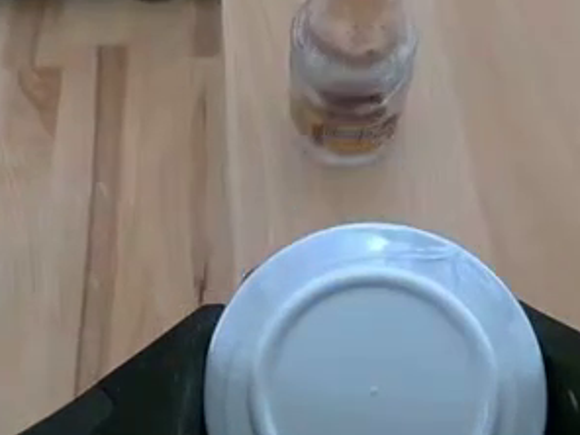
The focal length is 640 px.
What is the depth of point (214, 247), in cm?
37.8
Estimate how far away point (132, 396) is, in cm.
7.1
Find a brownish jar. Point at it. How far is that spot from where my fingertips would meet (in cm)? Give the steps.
Where the fingertips would meet: at (365, 331), depth ~ 10.9 cm
Brownish jar: at (353, 65), depth ~ 18.7 cm
Forward = object depth - fingertip depth = 18.7 - 10.9 = 7.8 cm
Right of the fingertips ~ 0.4 cm
Down from the fingertips ~ -6.4 cm
Distance = sqrt(forward**2 + right**2 + down**2) = sqrt(7.8**2 + 0.4**2 + (-6.4)**2) = 10.1 cm
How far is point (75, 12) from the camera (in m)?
0.450
